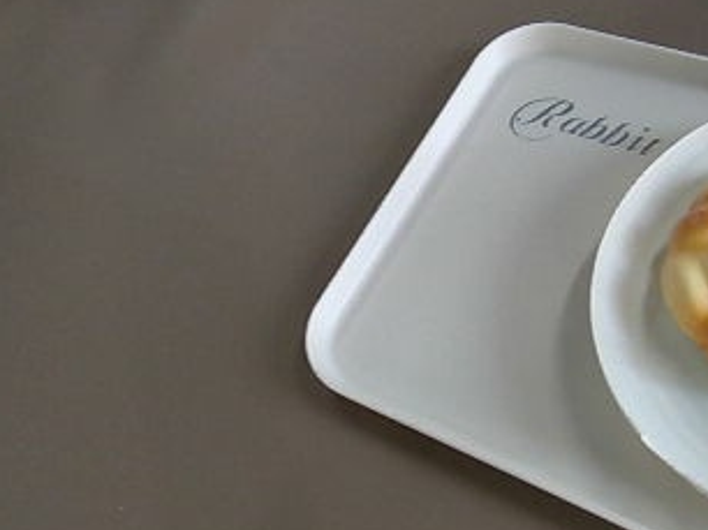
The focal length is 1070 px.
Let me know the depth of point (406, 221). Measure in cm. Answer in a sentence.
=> In camera coordinates, point (406, 221) has a depth of 51.6 cm.
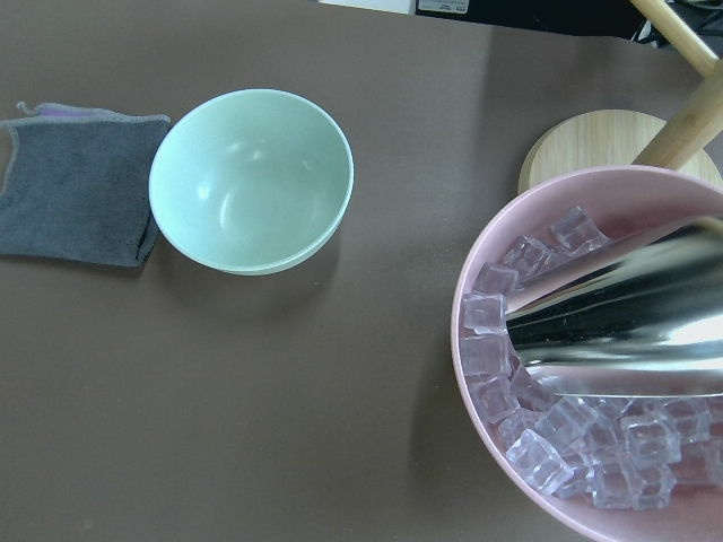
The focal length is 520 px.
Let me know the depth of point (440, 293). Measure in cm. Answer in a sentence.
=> In camera coordinates, point (440, 293) has a depth of 37.0 cm.
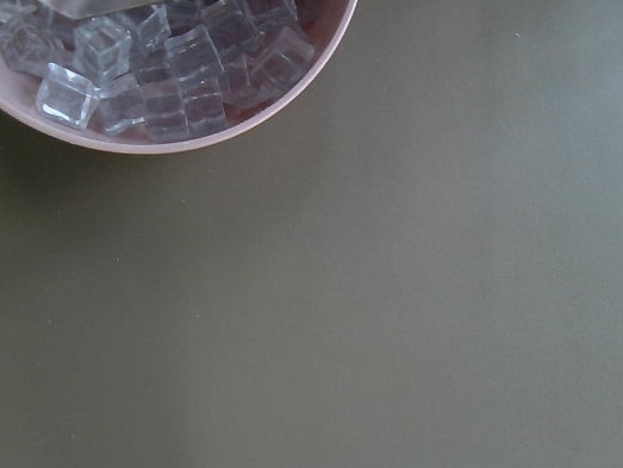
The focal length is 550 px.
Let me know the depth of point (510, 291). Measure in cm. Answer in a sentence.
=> In camera coordinates, point (510, 291) has a depth of 35.0 cm.
